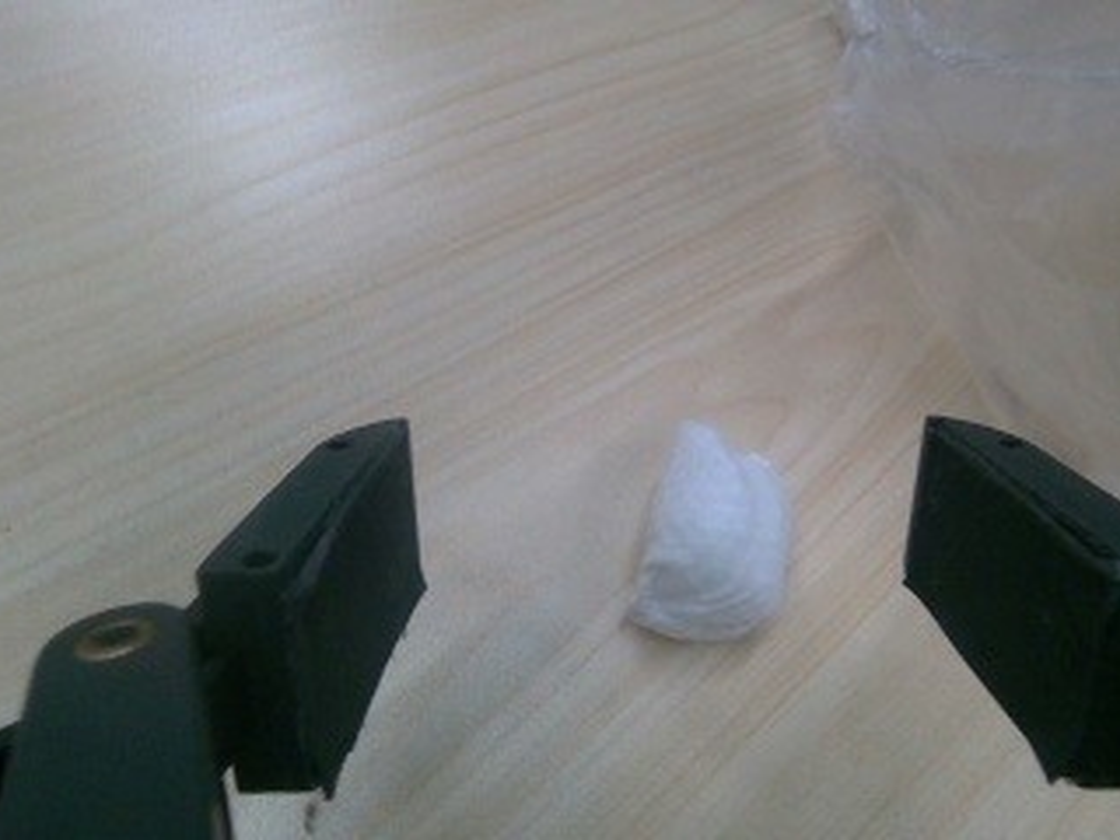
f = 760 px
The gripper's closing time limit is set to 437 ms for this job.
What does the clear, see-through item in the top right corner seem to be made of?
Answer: It seems to be made of thin transparent plastic.
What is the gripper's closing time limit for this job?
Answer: 437 ms
What's the depth of the small crumpled white wad @ <708, 533> in this frame, in cm? Tell me briefly.
Answer: Approximately 13.9 cm.
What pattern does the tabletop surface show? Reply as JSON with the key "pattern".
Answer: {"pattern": "wood grain"}
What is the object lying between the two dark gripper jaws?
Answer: It is a small crumpled white wad that looks like tissue or soft cloth.
Measured side to side, is the small crumpled white wad @ <708, 533> larger than 1.3 cm? (Y/N)
Answer: Y
